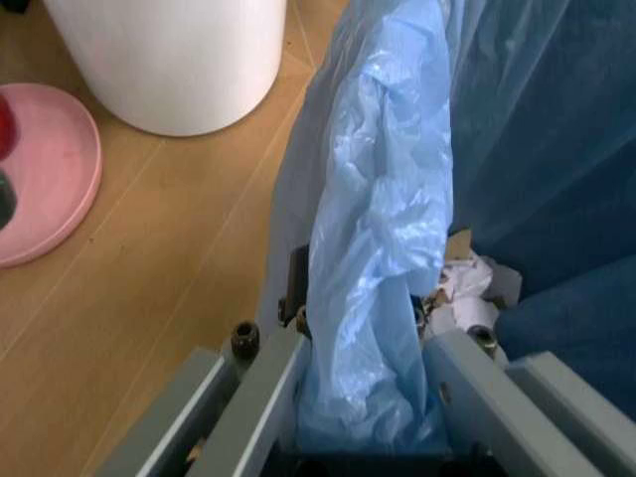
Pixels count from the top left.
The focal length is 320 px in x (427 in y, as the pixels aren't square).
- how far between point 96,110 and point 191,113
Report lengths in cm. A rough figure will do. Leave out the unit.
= 16
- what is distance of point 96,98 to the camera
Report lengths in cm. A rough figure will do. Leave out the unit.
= 51
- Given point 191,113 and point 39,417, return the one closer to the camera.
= point 39,417
